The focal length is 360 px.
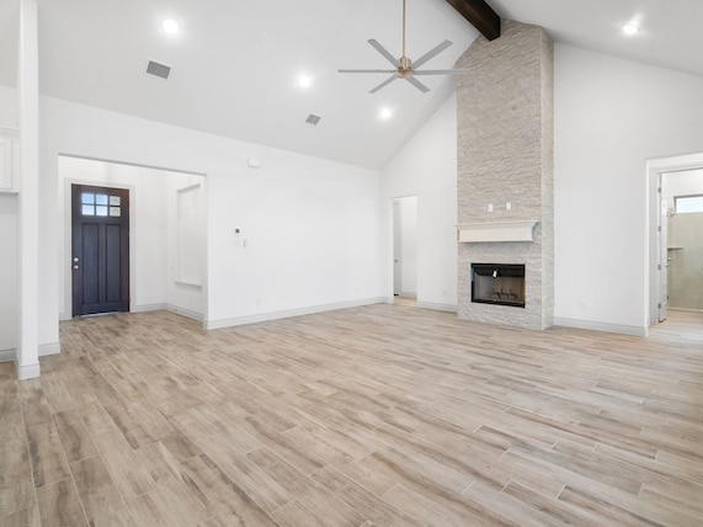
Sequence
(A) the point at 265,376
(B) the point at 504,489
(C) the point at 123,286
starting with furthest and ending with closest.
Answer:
(C) the point at 123,286 > (A) the point at 265,376 > (B) the point at 504,489

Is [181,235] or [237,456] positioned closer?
[237,456]

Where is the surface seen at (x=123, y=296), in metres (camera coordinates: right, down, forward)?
(-4.66, 0.67, 7.46)

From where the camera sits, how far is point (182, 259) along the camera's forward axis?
7277 mm

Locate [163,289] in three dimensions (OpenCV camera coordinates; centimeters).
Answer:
(-408, 58, 788)

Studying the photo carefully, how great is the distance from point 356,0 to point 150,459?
5397mm

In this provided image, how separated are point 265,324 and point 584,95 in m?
6.25

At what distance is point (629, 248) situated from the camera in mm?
4969

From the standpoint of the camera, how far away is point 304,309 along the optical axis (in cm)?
710

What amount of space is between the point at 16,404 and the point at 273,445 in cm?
236

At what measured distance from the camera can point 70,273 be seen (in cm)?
679

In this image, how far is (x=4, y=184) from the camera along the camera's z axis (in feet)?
12.1

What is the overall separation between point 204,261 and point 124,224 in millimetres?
2855

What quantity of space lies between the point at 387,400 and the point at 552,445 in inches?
47.6

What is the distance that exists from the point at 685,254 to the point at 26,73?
398 inches

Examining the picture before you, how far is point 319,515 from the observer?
1.66 m

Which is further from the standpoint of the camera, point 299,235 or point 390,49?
point 299,235

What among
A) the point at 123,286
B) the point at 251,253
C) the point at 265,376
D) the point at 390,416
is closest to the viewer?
the point at 390,416

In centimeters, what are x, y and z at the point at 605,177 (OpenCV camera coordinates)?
(380, -128, 517)

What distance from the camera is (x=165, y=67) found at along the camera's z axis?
15.0 feet

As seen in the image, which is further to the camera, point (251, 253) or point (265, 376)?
point (251, 253)

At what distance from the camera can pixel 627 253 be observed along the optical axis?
499 cm

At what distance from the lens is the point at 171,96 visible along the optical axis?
4.97 metres
